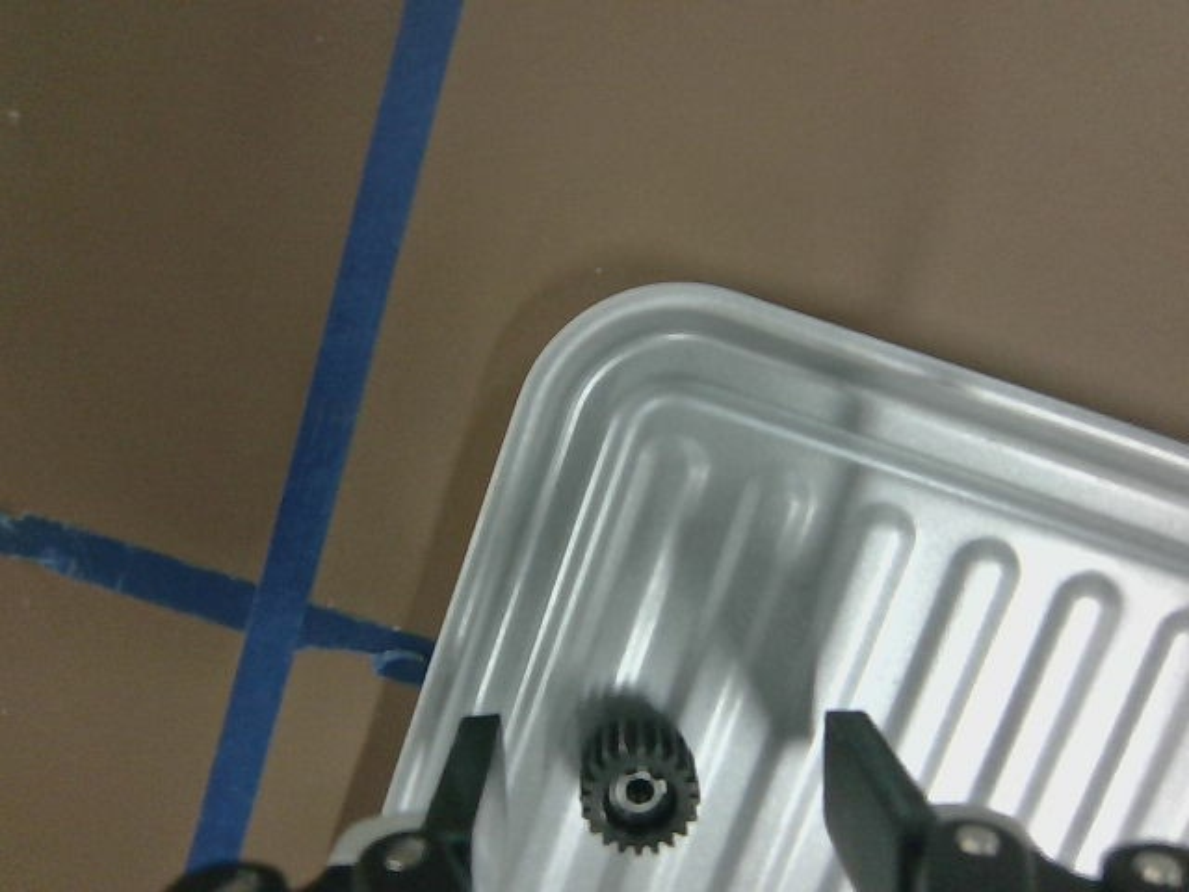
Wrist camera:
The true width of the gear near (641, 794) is 2.1cm.
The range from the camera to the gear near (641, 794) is 15.7cm.
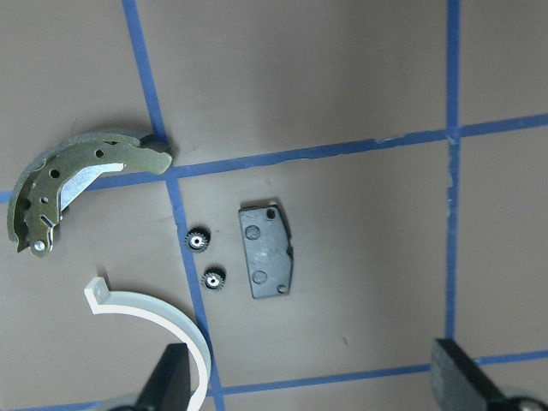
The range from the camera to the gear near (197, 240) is 35.6cm.
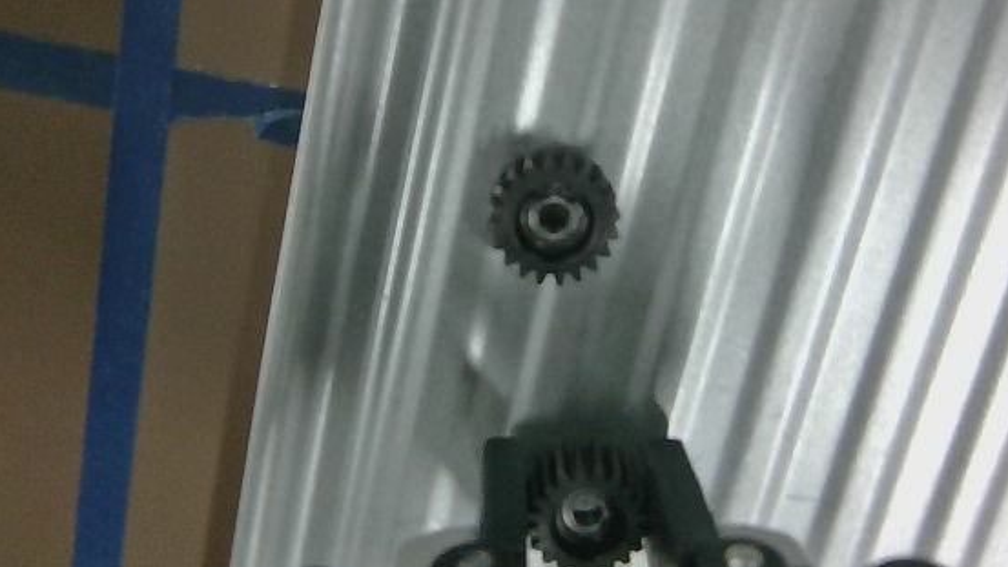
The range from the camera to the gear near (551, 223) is 13.9cm.
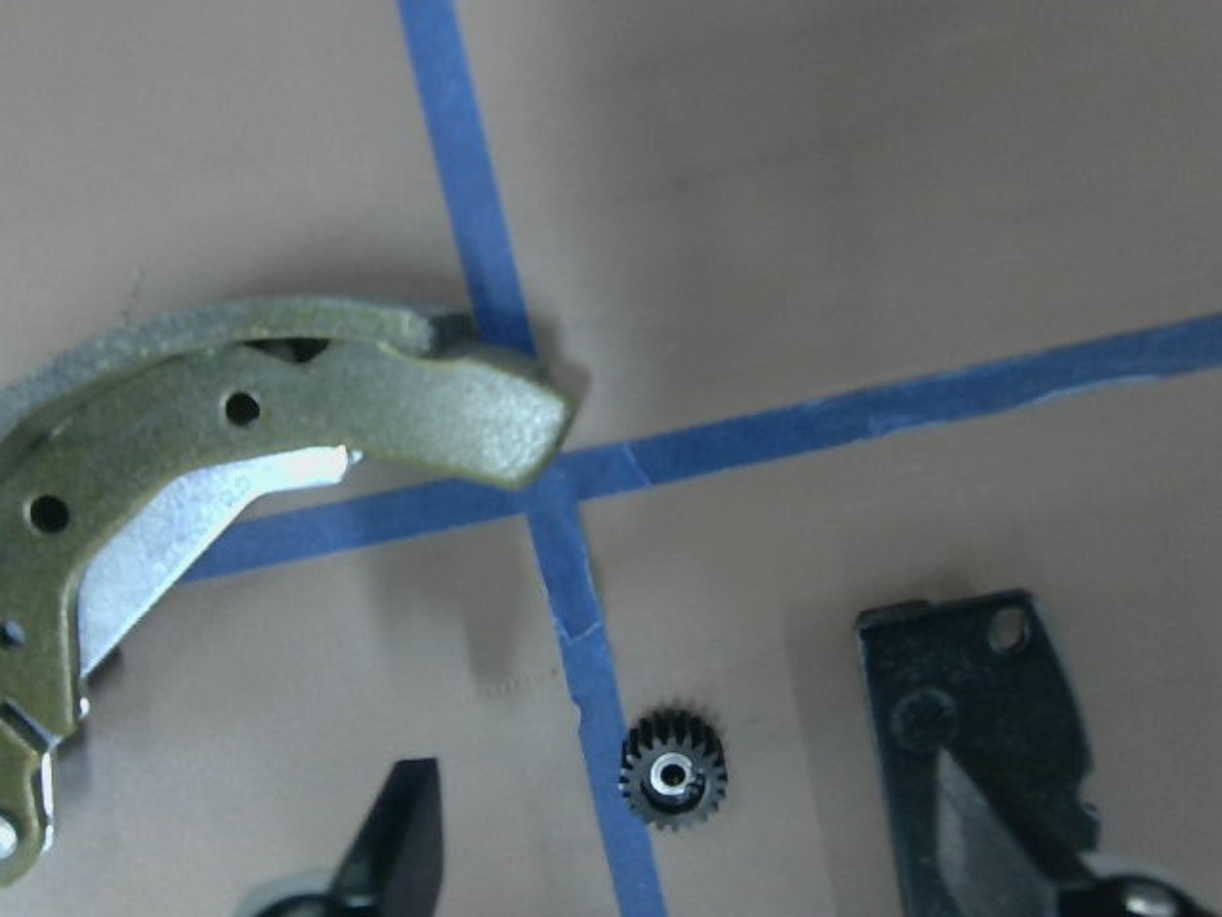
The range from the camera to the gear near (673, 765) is 17.9cm.
